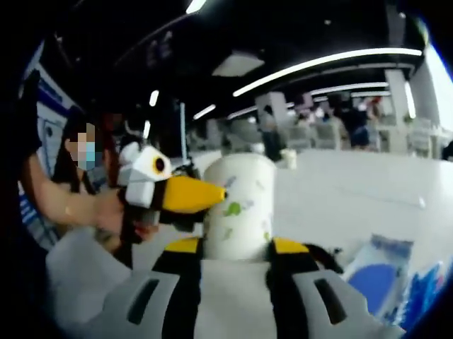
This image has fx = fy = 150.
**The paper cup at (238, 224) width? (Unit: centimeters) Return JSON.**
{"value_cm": 4.2}

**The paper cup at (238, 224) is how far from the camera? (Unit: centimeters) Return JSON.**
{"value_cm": 9.3}

